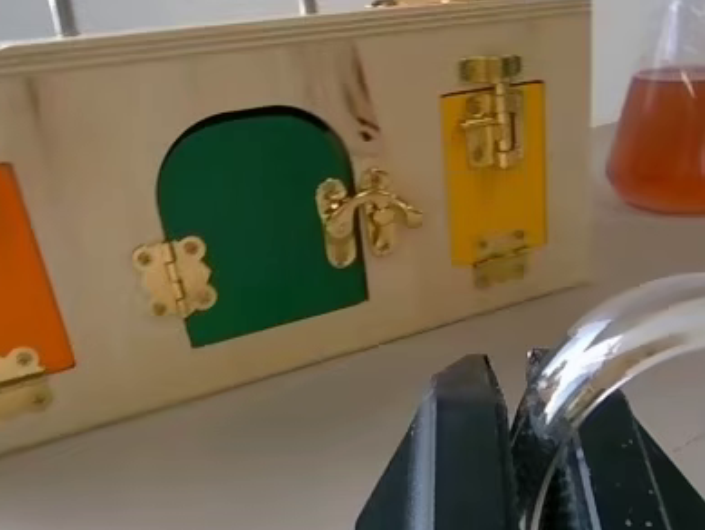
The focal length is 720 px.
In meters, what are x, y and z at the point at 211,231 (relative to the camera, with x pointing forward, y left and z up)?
(0.263, 0.049, 0.011)

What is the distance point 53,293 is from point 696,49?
1.163ft

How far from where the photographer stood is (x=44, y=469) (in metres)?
0.24

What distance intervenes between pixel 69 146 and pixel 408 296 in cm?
13.7

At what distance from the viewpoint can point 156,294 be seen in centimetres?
26.2

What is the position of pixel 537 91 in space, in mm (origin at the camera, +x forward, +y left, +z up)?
(293, -76, 71)

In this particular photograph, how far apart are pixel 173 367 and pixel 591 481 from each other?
226mm

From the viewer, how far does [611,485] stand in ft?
0.21

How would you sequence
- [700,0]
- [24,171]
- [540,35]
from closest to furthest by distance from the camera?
[24,171] → [540,35] → [700,0]

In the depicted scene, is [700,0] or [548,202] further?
[700,0]

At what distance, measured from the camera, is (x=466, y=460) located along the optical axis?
0.07 m

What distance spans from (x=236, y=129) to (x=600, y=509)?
214 mm

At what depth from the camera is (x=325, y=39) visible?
25.6cm

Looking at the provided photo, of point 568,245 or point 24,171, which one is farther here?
point 568,245

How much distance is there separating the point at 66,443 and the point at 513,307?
0.617 ft

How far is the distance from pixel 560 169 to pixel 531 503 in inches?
10.14

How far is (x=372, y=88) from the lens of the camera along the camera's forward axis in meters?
0.27

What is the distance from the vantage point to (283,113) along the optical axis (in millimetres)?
263

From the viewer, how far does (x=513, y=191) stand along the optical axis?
0.30 m

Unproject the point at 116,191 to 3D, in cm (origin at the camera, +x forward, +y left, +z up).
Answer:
(24.7, 7.6, 2.4)

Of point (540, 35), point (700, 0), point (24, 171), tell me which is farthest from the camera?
point (700, 0)

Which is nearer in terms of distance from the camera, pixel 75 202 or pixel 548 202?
pixel 75 202

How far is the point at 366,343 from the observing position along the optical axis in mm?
298
